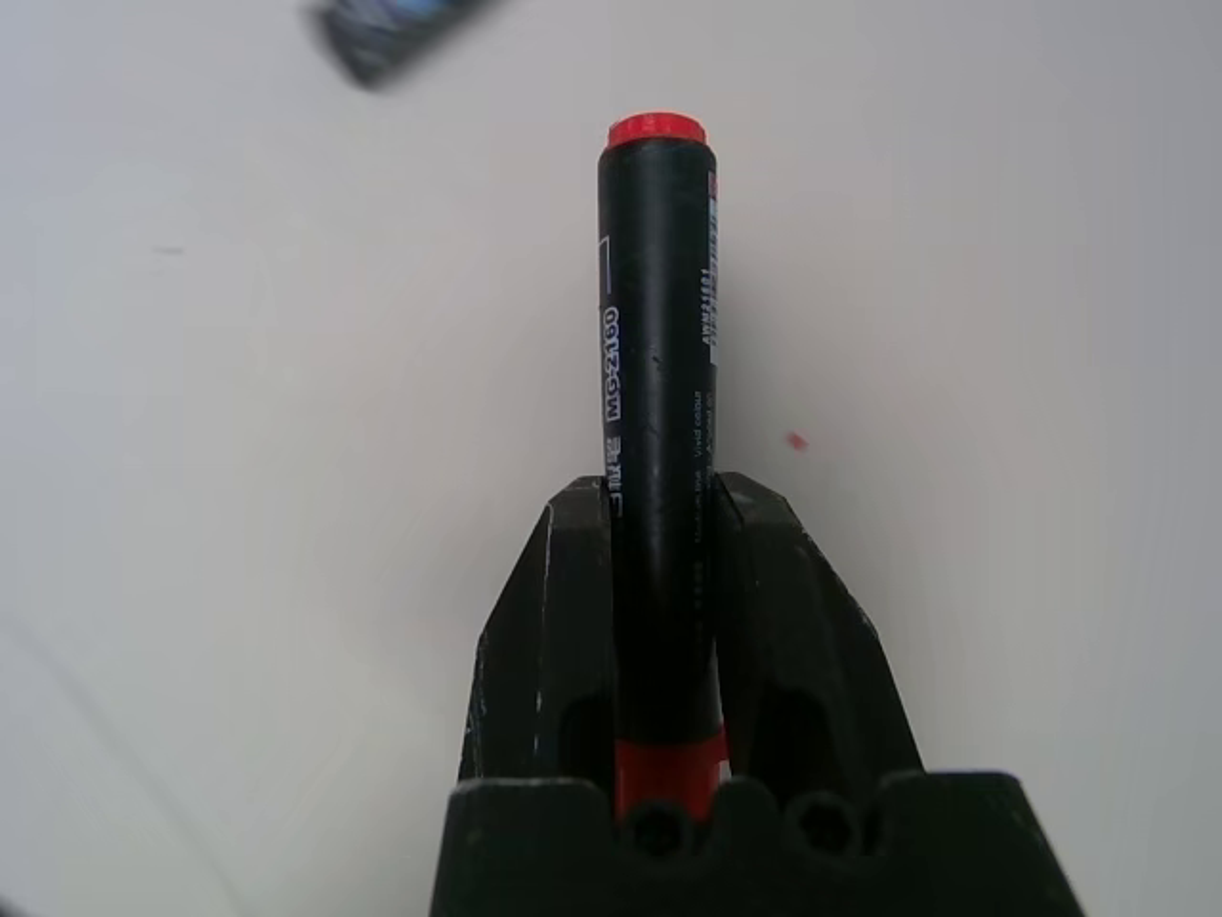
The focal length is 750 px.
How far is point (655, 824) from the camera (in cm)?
6.3
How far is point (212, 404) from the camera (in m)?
0.174
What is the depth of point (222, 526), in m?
0.175
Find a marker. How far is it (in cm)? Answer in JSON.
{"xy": [655, 167], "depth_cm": 10.2}
